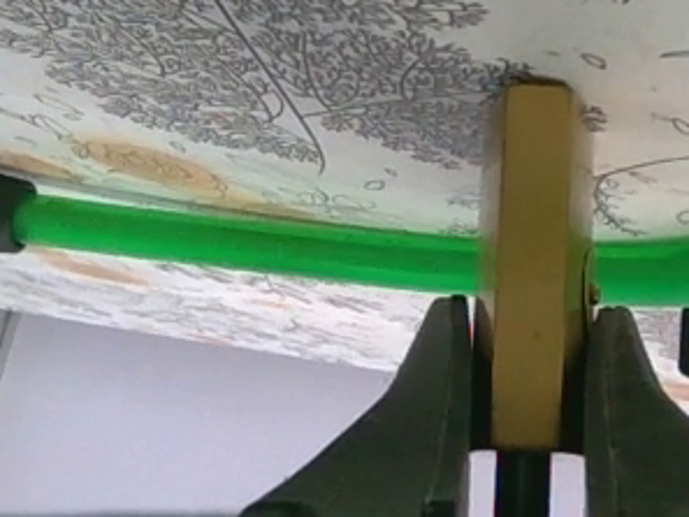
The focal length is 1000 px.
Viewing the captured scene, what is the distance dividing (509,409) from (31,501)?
2.213 feet

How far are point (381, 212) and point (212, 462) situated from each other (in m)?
0.518

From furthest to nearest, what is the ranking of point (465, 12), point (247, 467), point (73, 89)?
1. point (247, 467)
2. point (73, 89)
3. point (465, 12)

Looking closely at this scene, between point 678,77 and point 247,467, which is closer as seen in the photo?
point 678,77

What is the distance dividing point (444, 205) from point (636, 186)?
0.048 m

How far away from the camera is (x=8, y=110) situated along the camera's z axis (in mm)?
197

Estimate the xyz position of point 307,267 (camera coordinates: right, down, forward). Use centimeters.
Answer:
(-0.7, 0.2, 23.6)

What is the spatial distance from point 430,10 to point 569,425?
0.050 m

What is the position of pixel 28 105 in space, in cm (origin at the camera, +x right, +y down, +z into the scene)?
(-5.4, -2.8, 18.9)

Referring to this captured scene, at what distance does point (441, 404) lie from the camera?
0.327 feet

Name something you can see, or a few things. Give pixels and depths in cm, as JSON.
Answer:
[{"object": "brass padlock", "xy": [534, 226], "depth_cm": 11.7}]

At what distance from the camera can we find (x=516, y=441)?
112 mm

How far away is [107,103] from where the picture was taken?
17.8 cm

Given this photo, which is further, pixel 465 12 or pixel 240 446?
pixel 240 446

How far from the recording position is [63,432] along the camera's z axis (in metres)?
0.737

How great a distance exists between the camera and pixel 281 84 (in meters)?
0.147

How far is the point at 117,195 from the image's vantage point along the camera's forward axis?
0.255 metres

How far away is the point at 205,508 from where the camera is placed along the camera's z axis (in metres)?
0.697
